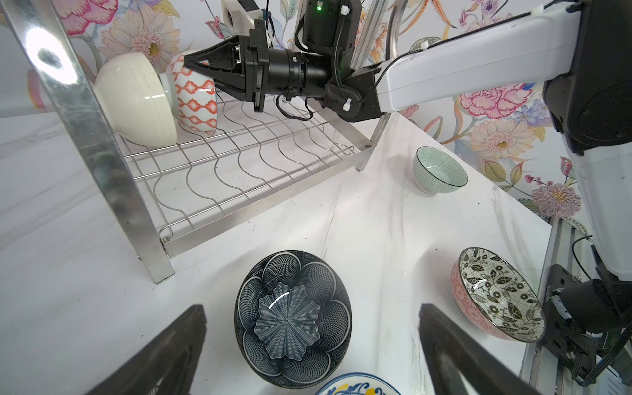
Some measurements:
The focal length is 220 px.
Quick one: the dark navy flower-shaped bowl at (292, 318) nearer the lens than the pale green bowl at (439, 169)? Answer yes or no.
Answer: Yes
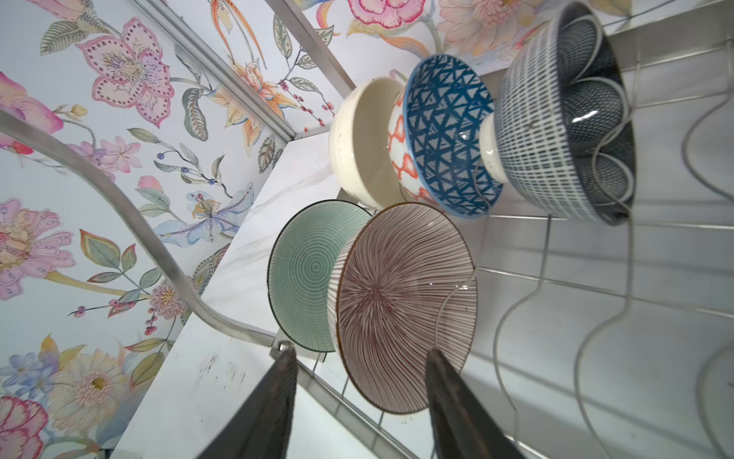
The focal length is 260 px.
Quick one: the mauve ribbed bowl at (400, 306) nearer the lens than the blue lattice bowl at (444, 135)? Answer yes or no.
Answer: Yes
